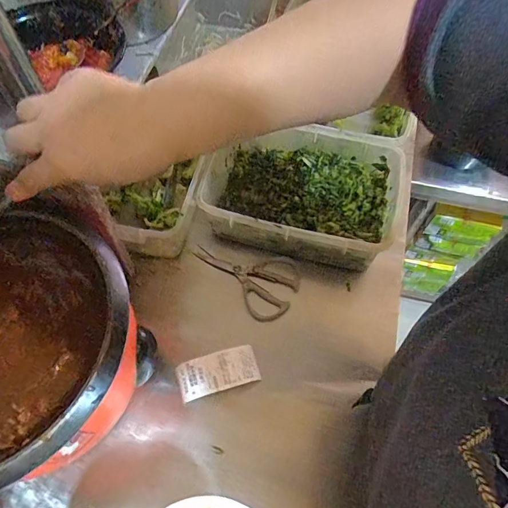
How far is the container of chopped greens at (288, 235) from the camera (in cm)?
72.6
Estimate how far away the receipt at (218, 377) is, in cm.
60.3
